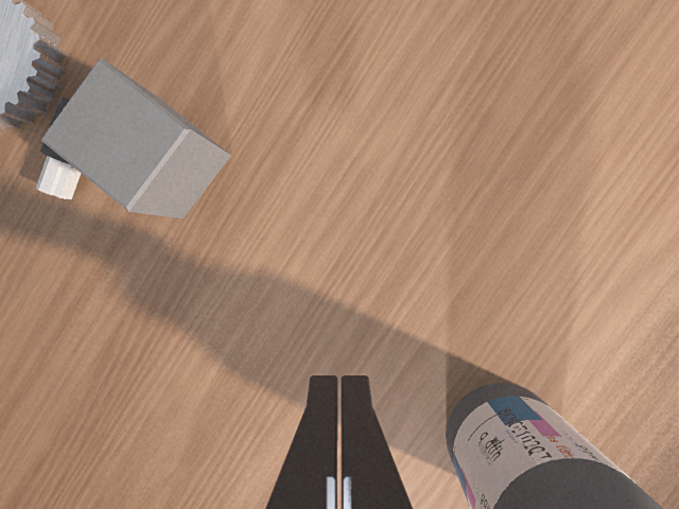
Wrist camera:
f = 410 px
what's the forward distance to the block from the fingertips along the approach axis
(in cm) No need to be exact. Leave out the unit.

4

How far apart sideways are the gripper tips and the block, and in what direction, in cm? No need to be exact. Leave out the unit. Positive means right.

-7

Does the spot at x=435, y=195 appear on the left or right relative to the tool tip?

right

Determine, in the wrist camera frame, whether the TCP must shift up or down to point straight at the spot at x=611, y=250.

up

